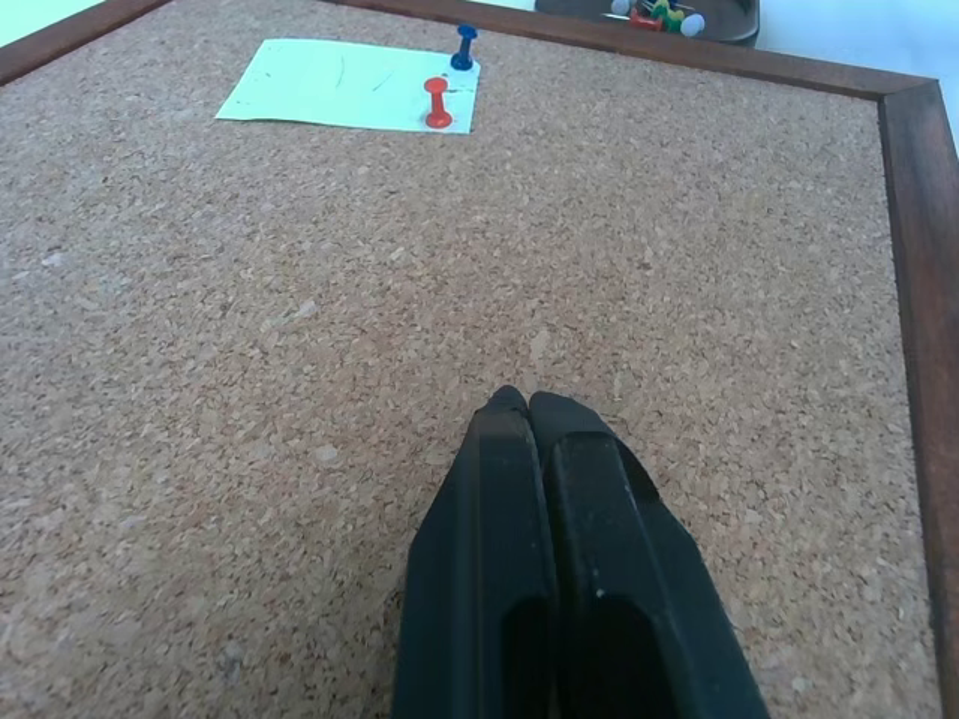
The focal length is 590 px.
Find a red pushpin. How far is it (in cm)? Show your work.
Position in the image: (438, 104)
Endpoints: (437, 77), (439, 129)
Span in pixels = √((439 - 437)² + (129 - 77)²) = 52 px
Actual span ≈ 1.4 cm
Depth = focal length × actual span / span in pixels = 590 × 1.4 / 52 = 15.9 cm
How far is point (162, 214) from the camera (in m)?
0.143
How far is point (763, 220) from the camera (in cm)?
14.8
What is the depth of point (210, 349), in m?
0.116
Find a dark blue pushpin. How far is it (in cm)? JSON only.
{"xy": [466, 45], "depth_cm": 19.4}
